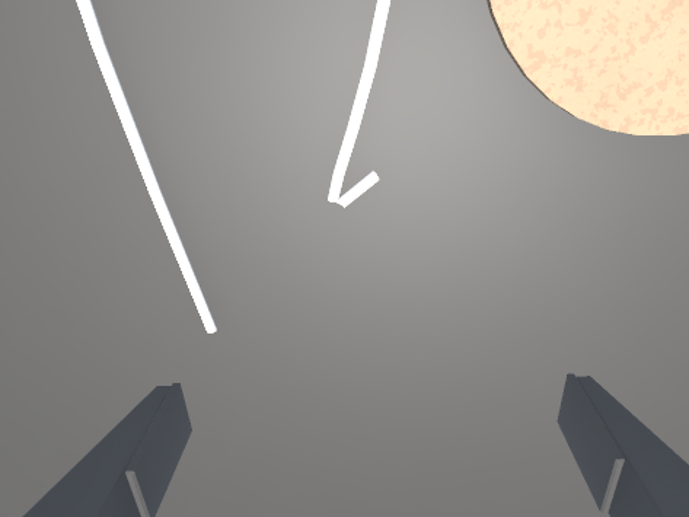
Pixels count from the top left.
depth at the spot at x=383, y=411 - 17.5 cm
measured distance the spot at x=35, y=287 to the spot at x=465, y=478 - 17.2 cm
the spot at x=573, y=156 or the spot at x=465, y=478 nearer camera - the spot at x=573, y=156
closer: the spot at x=437, y=111 or the spot at x=194, y=513 - the spot at x=437, y=111
the spot at x=35, y=287 camera range - 16.5 cm
the spot at x=194, y=513 / the spot at x=109, y=31 distance - 18.7 cm
depth at the spot at x=109, y=31 - 12.9 cm
spatial distance the spot at x=573, y=156 to the spot at x=383, y=411 - 11.0 cm
